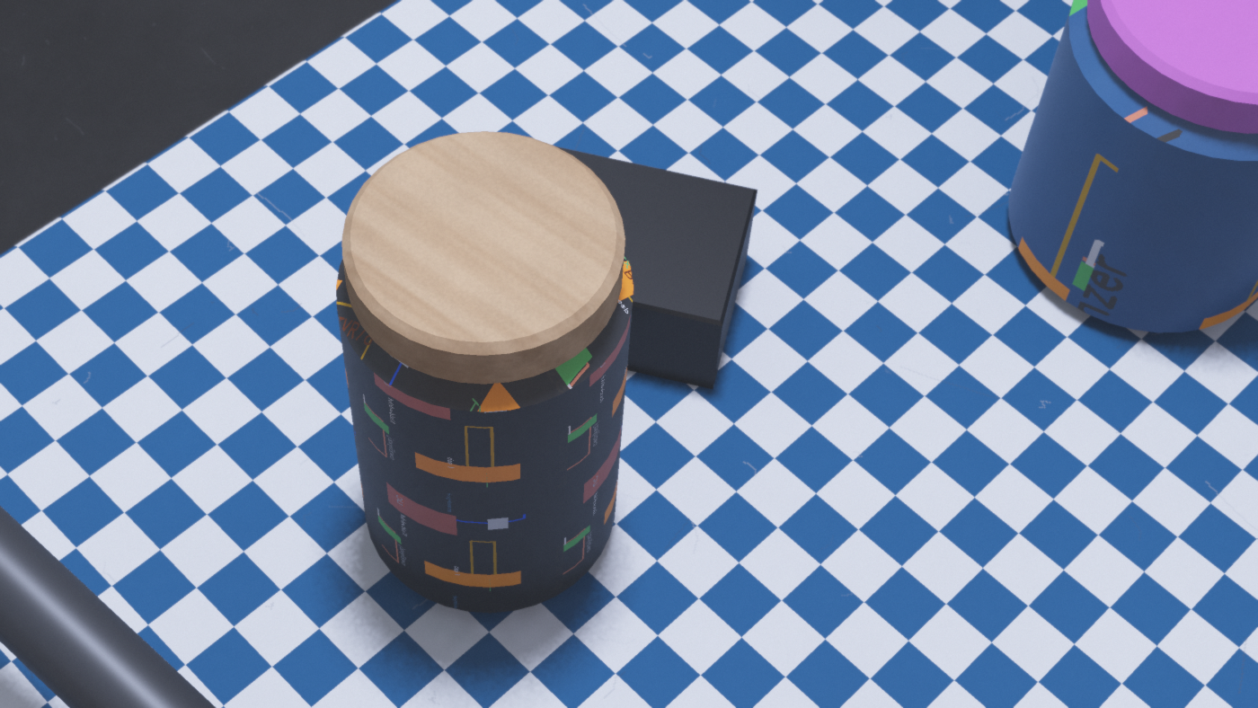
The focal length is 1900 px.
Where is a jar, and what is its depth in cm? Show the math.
Position in the image: (486, 366)
Opposite edges: (344, 361), (626, 382)
Size in pixels = √((626 - 344)² + (382 - 361)²) = 283 px
True size ≈ 6.6 cm
Distance from the camera = focal length · true size / size in pixels = 1900 · 6.6 / 283 = 44.3 cm
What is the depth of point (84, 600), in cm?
42.8
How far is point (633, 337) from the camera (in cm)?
53.4
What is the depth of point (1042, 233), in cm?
55.6
